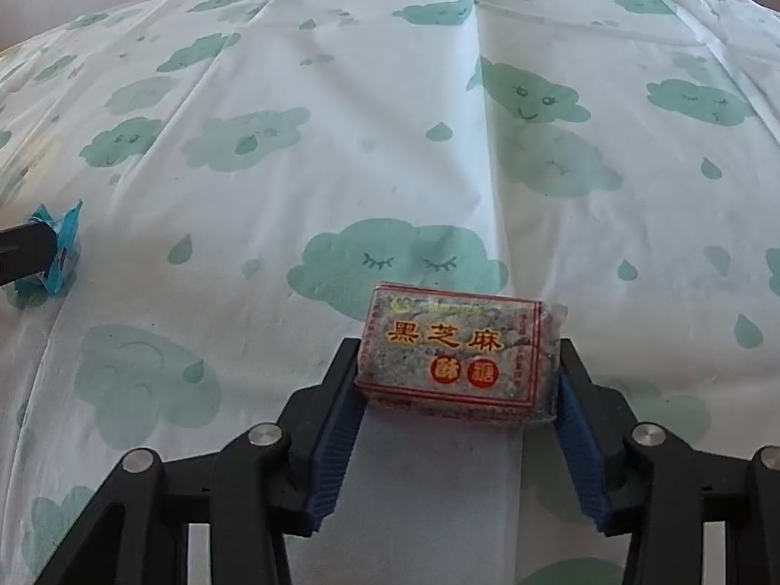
The black-sesame candy block — real length?
A: 8 cm B: 20 cm C: 5 cm D: 13 cm

C

Find the depth of the black-sesame candy block.
A: 10 cm B: 21 cm

A

